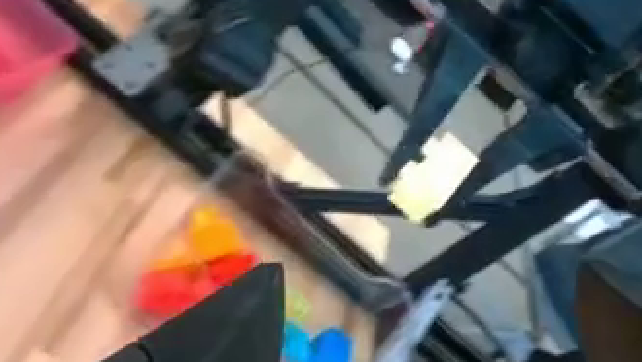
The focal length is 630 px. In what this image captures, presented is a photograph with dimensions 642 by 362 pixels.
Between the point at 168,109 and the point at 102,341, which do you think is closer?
the point at 102,341

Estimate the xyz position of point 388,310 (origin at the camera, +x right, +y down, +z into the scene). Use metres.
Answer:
(0.084, 0.159, 0.775)

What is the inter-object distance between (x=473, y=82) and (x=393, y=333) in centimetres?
50.9

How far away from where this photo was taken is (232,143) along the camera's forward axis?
2.466ft

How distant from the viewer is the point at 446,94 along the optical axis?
0.28 meters

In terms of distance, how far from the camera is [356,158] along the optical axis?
2.88 metres

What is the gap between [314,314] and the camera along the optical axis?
71.7 cm

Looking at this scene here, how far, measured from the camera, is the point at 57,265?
53.2 centimetres

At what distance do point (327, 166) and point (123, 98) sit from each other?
1.97 meters

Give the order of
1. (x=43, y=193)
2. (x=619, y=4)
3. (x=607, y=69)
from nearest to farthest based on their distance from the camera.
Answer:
(x=619, y=4) → (x=607, y=69) → (x=43, y=193)

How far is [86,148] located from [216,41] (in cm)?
16.2

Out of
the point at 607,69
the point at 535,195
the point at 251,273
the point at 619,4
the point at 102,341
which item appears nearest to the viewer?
the point at 251,273

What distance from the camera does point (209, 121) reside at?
2.423 feet

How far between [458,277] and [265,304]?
669 mm

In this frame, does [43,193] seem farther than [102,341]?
Yes

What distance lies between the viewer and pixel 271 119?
254.3cm

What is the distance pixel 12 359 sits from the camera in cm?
46.5

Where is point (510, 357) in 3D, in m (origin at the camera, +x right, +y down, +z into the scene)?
(0.273, 0.252, 0.884)

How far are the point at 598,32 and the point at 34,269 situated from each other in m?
0.45

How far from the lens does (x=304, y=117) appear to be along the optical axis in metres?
2.75

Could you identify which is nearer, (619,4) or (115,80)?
(619,4)

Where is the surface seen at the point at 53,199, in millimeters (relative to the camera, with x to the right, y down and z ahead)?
(-230, 16, 567)

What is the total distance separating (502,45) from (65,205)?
16.80 inches
